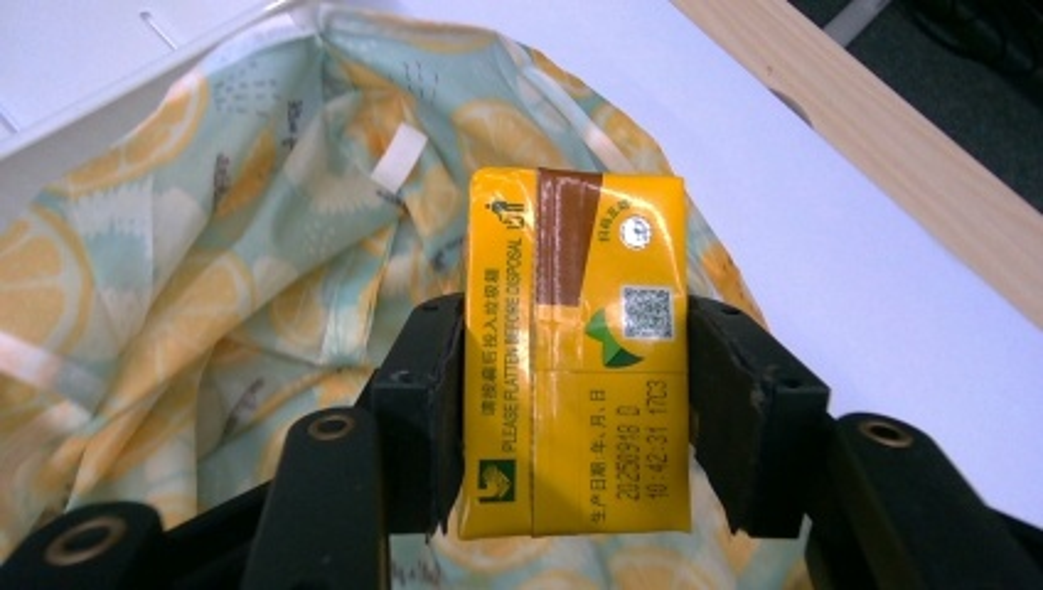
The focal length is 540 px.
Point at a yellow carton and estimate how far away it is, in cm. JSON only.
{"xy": [576, 296], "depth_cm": 9.7}
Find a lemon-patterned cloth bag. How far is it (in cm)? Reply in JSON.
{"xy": [222, 264], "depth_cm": 14.7}
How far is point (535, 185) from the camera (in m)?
0.103
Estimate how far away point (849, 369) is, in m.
0.230
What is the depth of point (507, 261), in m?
0.098
